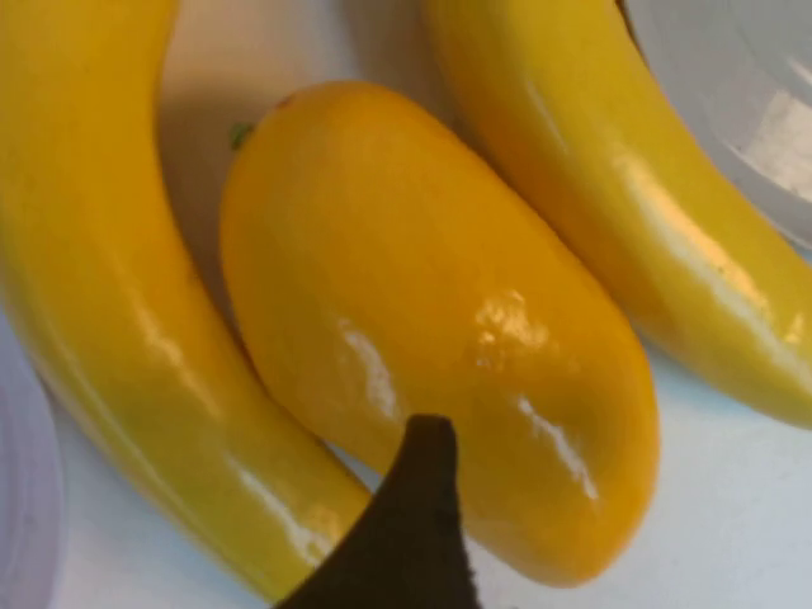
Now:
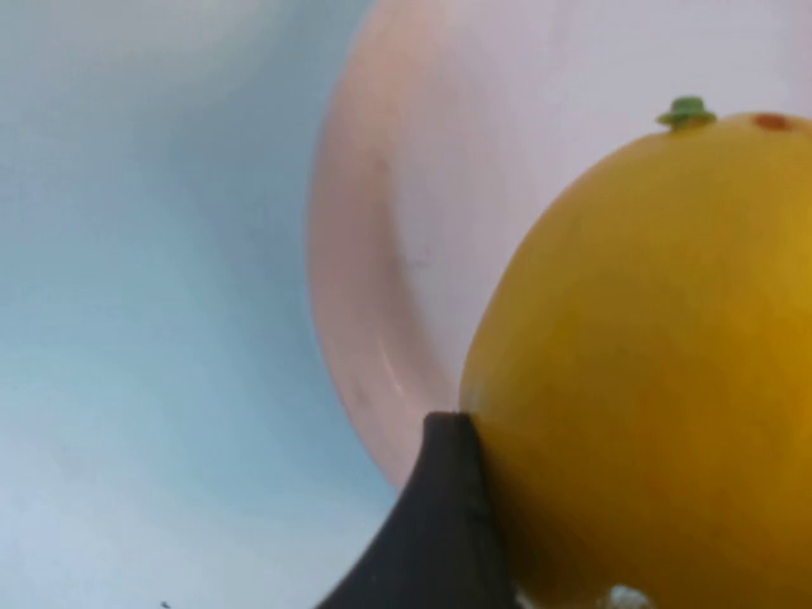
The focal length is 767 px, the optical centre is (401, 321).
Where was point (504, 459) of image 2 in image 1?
moved
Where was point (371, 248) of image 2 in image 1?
out of view
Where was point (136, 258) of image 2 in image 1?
out of view
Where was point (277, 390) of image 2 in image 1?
out of view
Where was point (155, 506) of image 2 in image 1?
out of view
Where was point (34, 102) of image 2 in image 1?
out of view
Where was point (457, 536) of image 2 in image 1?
on the gripper
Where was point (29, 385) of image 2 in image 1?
out of view
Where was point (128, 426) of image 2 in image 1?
out of view
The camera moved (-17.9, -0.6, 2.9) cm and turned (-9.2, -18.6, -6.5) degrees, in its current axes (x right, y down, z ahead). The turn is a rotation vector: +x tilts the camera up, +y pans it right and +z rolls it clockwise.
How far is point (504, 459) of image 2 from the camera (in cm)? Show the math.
Same point in image 1: it moved, so can't triangulate
Estimated depth: about 9.6 cm
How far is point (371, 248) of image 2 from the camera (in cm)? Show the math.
Same point in image 1: out of view, so can't triangulate
Estimated depth: about 19.2 cm
